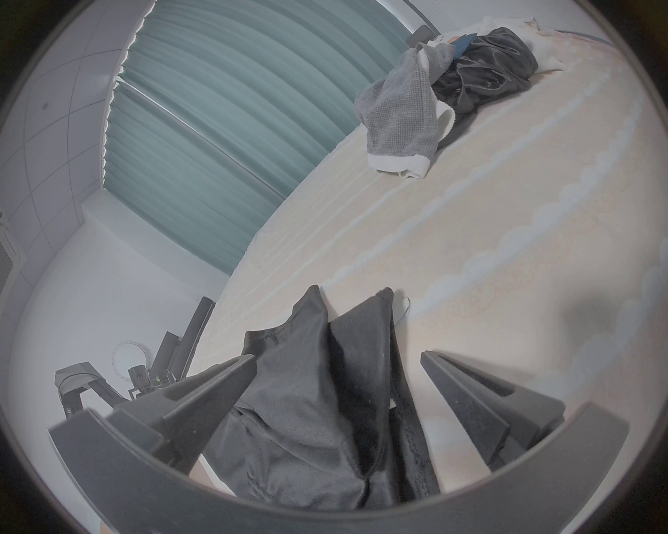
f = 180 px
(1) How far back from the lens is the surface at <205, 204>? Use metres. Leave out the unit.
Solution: 1.60
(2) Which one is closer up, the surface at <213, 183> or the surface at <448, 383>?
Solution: surface at <448, 383>
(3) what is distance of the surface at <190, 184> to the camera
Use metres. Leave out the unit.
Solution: 1.43
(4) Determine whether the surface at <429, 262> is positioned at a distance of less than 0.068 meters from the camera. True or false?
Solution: false
